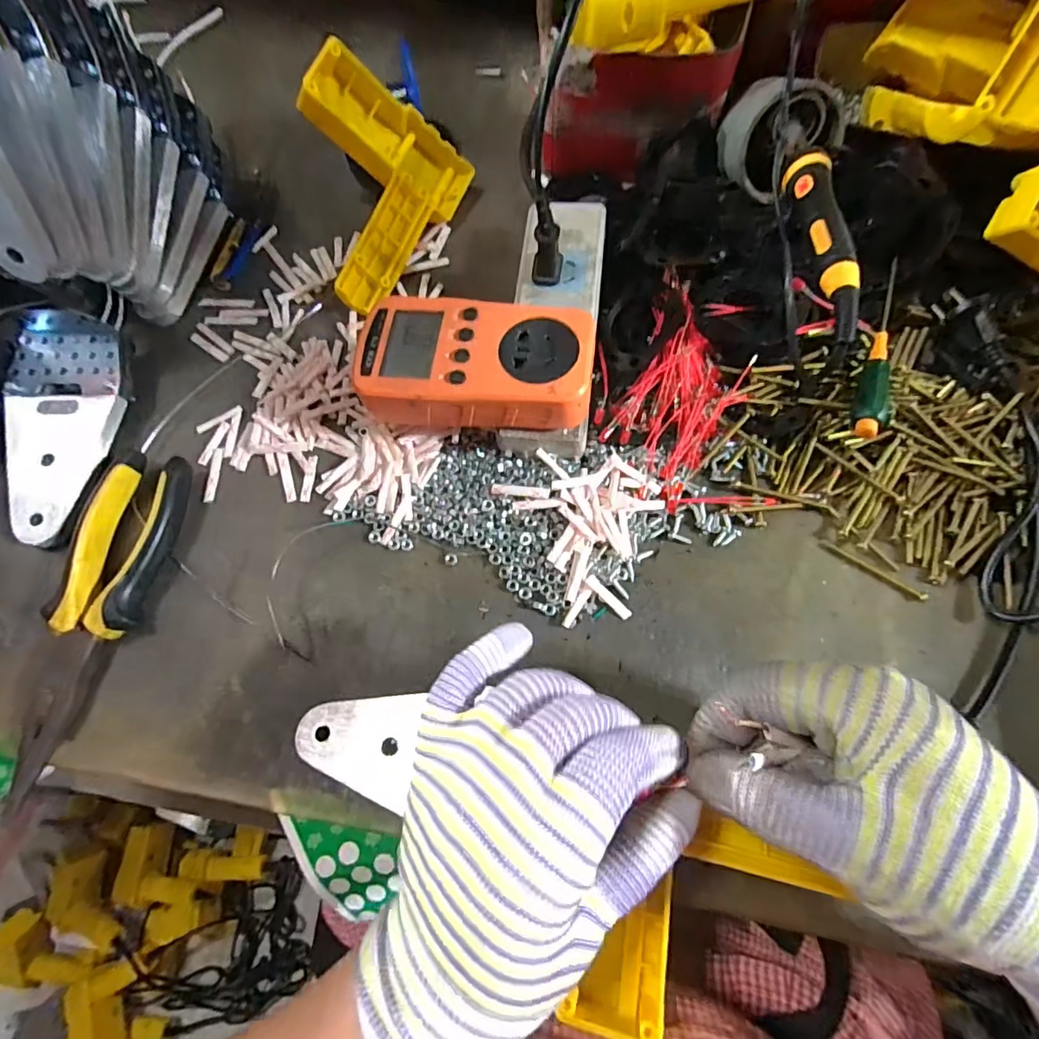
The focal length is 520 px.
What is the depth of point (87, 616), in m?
0.274
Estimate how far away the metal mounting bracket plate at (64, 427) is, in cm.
32.3
